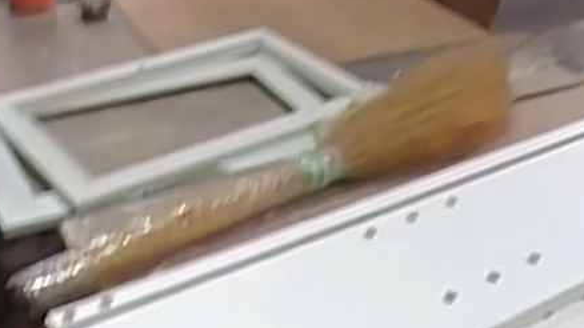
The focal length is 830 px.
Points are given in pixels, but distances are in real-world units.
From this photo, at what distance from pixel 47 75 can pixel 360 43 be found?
46.0 cm

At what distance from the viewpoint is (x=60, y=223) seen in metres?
0.786

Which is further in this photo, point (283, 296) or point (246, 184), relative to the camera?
point (246, 184)

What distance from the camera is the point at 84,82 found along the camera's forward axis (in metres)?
1.049

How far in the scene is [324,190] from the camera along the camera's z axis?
81.8 cm

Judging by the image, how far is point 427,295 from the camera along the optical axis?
1.443ft

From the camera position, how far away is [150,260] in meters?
0.727

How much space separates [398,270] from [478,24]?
907 mm

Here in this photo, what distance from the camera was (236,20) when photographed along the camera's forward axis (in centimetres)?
131.6

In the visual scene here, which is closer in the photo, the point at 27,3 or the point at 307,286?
the point at 307,286

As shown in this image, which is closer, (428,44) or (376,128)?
(376,128)

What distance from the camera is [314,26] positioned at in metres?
1.299

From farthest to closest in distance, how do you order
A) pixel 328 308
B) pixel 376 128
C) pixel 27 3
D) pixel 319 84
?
pixel 27 3 > pixel 319 84 > pixel 376 128 > pixel 328 308

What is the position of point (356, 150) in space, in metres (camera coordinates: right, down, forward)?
(0.065, -0.014, 0.846)

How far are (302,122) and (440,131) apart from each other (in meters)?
0.164

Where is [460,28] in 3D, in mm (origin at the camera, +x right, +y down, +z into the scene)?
(251, -202, 1260)

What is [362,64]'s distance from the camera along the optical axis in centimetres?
120.6

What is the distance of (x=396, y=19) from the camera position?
128.7 cm

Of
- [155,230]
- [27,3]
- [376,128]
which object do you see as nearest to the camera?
[155,230]

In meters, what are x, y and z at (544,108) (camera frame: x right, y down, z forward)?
(0.335, -0.073, 1.127)

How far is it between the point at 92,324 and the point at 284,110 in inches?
25.08

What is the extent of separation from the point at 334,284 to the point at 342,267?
0.052ft

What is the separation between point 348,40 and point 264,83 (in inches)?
9.34
